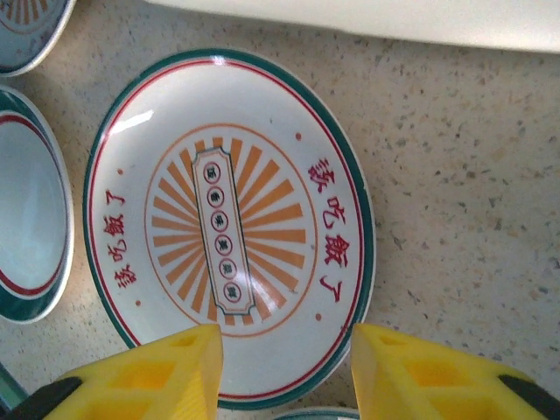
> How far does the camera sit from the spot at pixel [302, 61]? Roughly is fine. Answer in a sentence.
The depth is 156 mm.
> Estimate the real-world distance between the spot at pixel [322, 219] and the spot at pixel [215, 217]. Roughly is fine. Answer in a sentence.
It's about 61 mm.
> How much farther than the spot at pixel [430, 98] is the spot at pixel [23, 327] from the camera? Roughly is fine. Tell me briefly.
Around 167 mm, I think.
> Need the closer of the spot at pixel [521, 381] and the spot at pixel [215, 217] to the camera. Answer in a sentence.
It's the spot at pixel [521, 381].
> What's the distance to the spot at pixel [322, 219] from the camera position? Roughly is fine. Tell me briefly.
150 mm from the camera.
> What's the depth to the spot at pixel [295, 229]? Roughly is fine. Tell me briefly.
160 mm or so.
